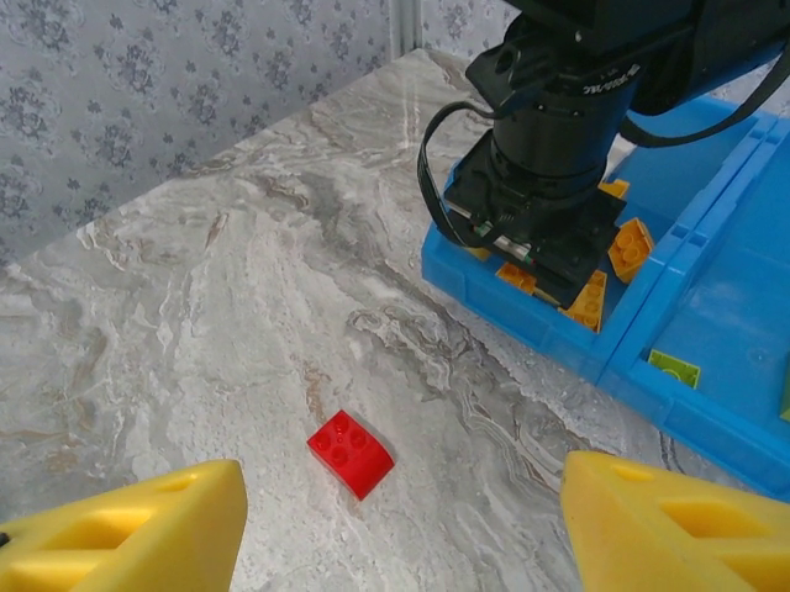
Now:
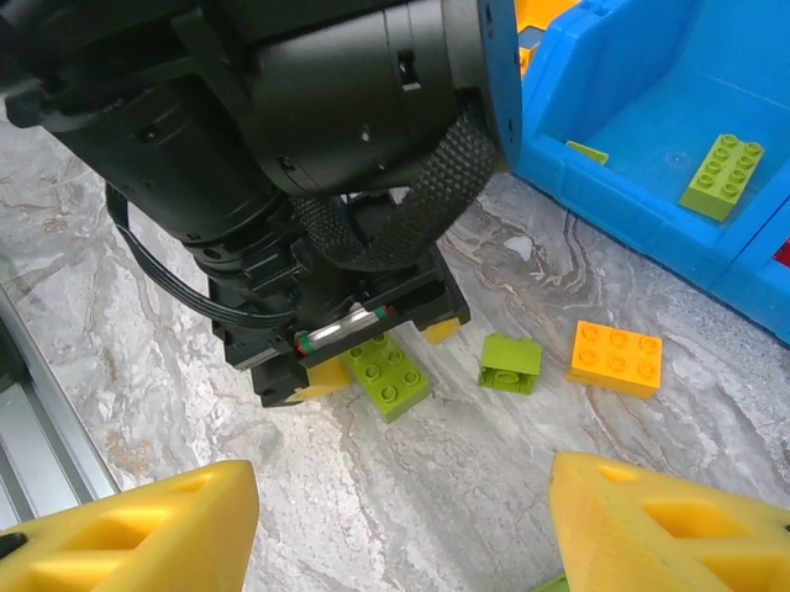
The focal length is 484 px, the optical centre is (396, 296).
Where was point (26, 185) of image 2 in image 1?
[25, 403]
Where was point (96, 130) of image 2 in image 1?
moved
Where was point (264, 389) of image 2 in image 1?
moved
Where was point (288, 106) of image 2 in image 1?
moved
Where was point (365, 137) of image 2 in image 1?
moved
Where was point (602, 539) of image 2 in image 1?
on the gripper
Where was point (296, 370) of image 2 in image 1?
moved
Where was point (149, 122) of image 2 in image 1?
moved
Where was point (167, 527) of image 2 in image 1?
on the gripper
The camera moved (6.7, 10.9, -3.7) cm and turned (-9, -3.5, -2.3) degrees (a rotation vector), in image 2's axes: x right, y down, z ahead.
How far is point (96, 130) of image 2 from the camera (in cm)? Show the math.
Same point in image 1: it moved, so can't triangulate
Estimated depth ≈ 11.1 cm
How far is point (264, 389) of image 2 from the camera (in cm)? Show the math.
Same point in image 1: it moved, so can't triangulate
Estimated depth ≈ 22.1 cm
